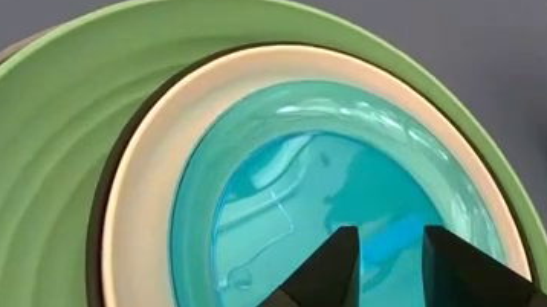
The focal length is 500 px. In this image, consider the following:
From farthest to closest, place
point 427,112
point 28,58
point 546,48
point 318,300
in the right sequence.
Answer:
point 546,48 > point 427,112 > point 28,58 > point 318,300

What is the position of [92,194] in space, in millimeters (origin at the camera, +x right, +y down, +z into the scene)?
(-63, 15, 184)

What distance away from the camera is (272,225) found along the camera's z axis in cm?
20.1

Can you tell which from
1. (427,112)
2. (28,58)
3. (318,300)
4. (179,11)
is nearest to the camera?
(318,300)

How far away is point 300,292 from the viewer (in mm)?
73

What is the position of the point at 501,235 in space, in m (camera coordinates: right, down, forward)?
(0.111, 0.040, 0.227)

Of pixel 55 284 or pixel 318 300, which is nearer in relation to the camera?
pixel 318 300

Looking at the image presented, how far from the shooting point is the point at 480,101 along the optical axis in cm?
32.6

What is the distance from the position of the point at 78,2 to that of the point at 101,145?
91 mm

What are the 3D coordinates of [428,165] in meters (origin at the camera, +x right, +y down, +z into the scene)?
(0.078, 0.006, 0.241)

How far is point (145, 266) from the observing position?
16.6 cm

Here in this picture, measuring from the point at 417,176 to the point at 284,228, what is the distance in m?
0.077

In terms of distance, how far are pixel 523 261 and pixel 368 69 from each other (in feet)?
0.387

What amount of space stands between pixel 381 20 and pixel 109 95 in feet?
0.639

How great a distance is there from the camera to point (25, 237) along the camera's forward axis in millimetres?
169

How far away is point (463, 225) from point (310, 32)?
11.8cm

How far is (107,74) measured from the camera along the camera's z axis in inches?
7.51

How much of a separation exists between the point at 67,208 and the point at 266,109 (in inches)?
3.25

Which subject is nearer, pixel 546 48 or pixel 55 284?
pixel 55 284

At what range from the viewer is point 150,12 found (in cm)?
19.4

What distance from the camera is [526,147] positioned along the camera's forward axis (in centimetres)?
32.3

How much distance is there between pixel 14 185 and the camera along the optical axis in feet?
0.557

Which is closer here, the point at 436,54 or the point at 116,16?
the point at 116,16
